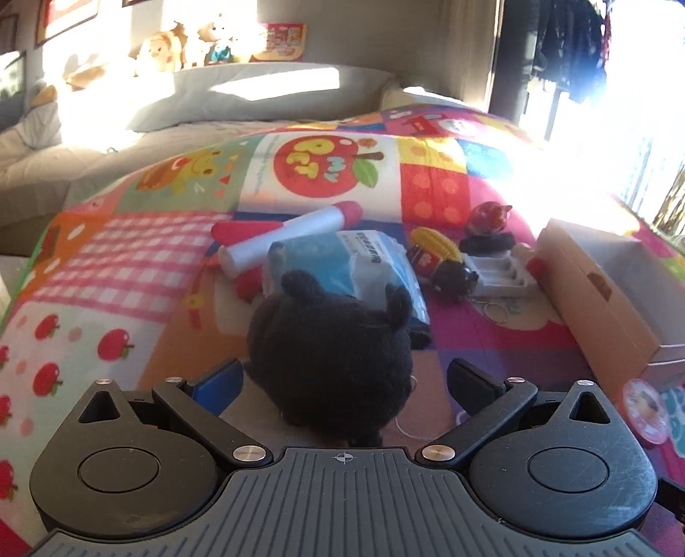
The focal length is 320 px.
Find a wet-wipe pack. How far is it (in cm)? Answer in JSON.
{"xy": [355, 264], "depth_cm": 21.5}
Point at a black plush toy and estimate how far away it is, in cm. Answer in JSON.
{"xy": [332, 360], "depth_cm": 12.7}
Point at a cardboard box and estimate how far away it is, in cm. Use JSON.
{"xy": [610, 291], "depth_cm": 19.4}
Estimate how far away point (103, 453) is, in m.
0.048
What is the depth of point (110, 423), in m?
0.060
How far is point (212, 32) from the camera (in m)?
1.093
